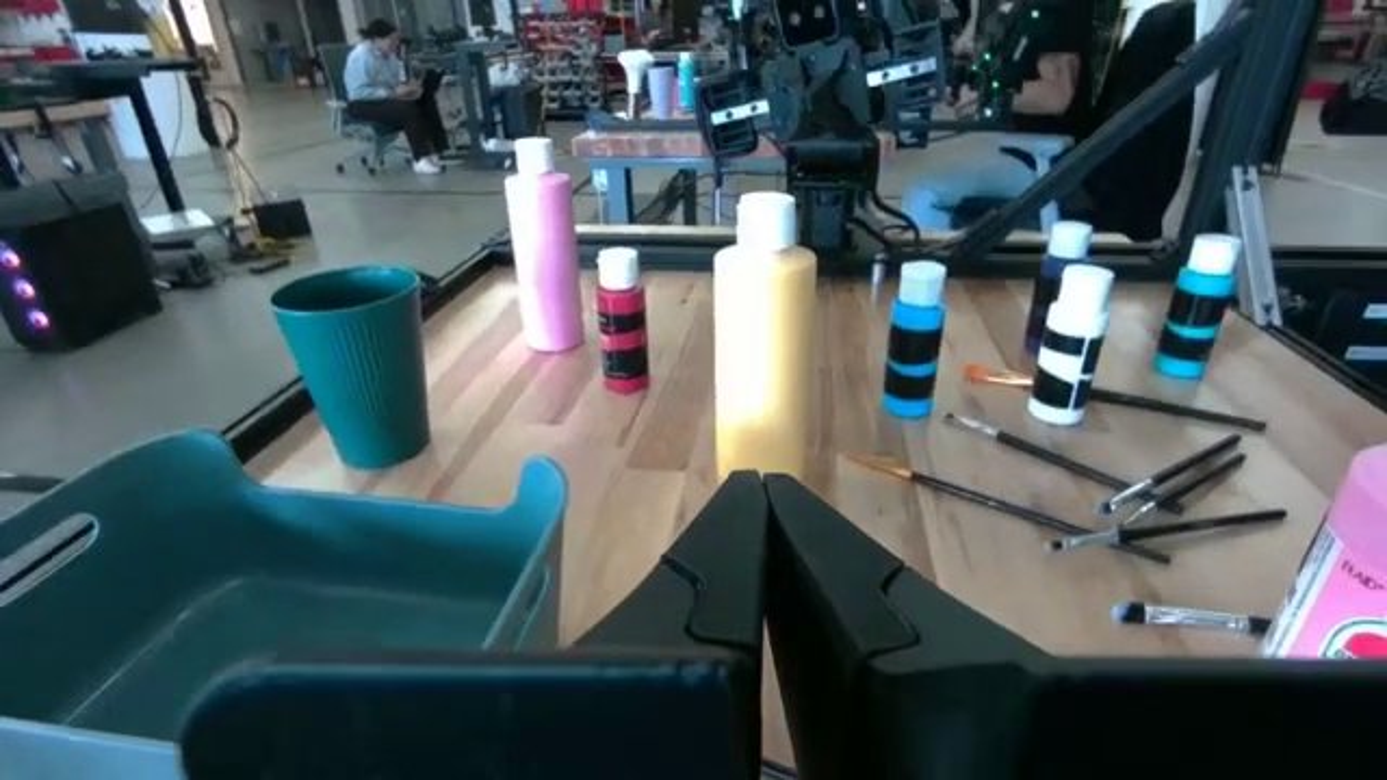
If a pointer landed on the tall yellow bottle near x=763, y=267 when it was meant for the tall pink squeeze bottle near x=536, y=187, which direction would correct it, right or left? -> left
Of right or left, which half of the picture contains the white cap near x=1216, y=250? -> right
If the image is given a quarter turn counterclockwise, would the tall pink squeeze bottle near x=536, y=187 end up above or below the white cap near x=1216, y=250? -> below
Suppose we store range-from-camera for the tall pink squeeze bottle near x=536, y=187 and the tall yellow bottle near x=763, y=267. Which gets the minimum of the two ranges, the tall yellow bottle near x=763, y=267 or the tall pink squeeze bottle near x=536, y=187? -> the tall yellow bottle
